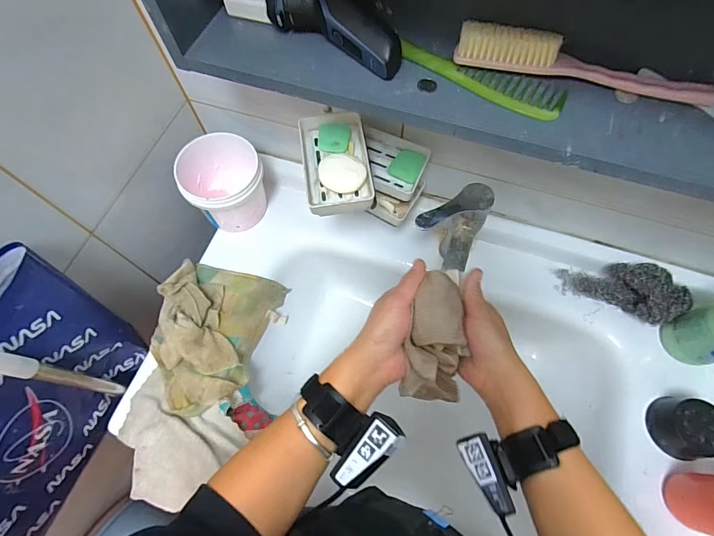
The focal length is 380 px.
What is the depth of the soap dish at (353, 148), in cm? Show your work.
Edge pixels: (329, 112), (343, 213)
Actual size ≈ 12.4 cm
Size in pixels = √((343 - 329)² + (213 - 112)²) = 102 px
Depth = focal length · actual size / size in pixels = 380 · 12.4 / 102 = 46.2 cm
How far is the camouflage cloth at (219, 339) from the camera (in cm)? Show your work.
Edge pixels: (189, 260), (189, 417)
Actual size ≈ 24.5 cm
Size in pixels = 417 - 260 = 157 px
Depth = focal length · actual size / size in pixels = 380 · 24.5 / 157 = 59.3 cm
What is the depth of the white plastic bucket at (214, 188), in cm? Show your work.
Edge pixels: (225, 132), (225, 231)
Actual size ≈ 16.3 cm
Size in pixels = 231 - 132 = 99 px
Depth = focal length · actual size / size in pixels = 380 · 16.3 / 99 = 62.6 cm
